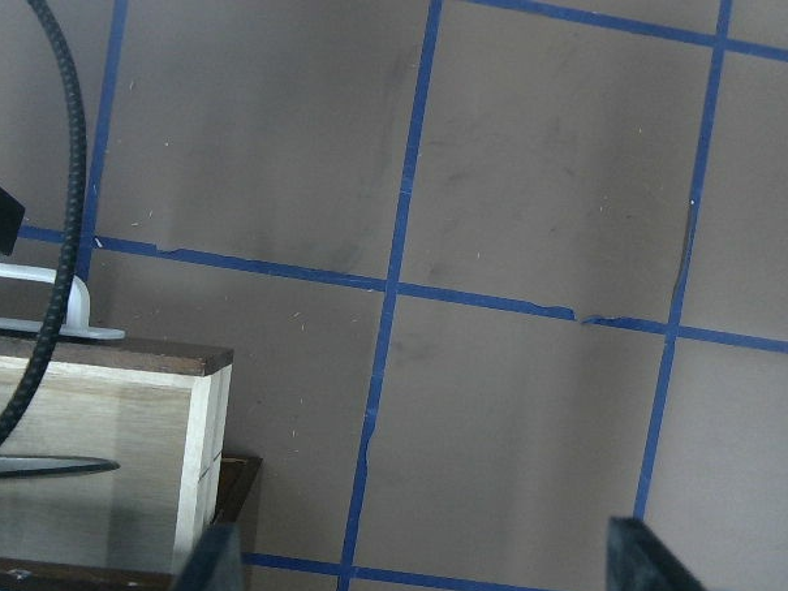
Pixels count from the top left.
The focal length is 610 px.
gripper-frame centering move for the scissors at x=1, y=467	left by 23.7 cm; down by 5.5 cm
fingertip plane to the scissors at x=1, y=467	19.5 cm
